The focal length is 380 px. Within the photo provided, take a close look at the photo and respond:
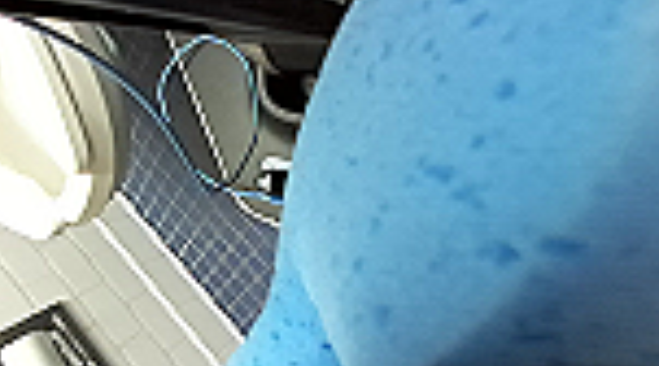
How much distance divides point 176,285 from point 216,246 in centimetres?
18.2

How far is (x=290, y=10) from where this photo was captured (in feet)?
0.59

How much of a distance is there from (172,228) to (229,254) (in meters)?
0.21

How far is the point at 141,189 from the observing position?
3.620 ft

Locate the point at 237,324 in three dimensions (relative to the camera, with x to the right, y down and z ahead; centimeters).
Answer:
(-26.5, 41.1, 108.8)

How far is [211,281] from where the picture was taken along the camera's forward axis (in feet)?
3.55

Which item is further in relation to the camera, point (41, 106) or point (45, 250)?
point (45, 250)

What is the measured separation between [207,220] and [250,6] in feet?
3.06

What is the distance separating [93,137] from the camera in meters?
0.49

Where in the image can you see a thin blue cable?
[198, 115]

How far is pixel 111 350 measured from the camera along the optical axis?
3.038 ft

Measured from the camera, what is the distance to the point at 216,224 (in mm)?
1012

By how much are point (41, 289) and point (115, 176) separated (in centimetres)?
62.3

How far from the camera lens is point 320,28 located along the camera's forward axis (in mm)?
213

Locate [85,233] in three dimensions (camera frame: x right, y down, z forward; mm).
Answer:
(-696, 143, 1063)

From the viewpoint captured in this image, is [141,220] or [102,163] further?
[141,220]

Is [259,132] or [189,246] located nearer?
[259,132]

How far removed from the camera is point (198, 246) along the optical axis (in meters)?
1.06
